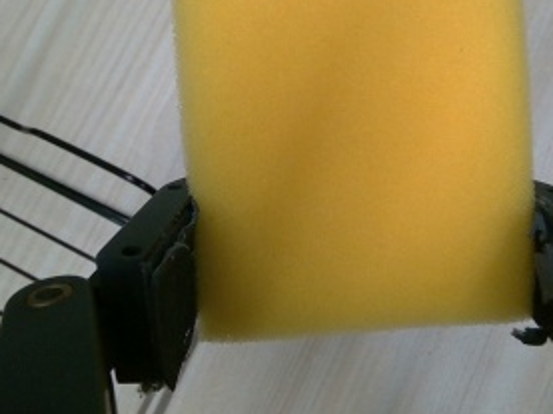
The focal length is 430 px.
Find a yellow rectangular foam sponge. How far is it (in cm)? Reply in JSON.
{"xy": [352, 39], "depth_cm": 8.3}
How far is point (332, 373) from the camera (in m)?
0.19
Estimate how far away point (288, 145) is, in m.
0.08
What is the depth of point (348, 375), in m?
0.19
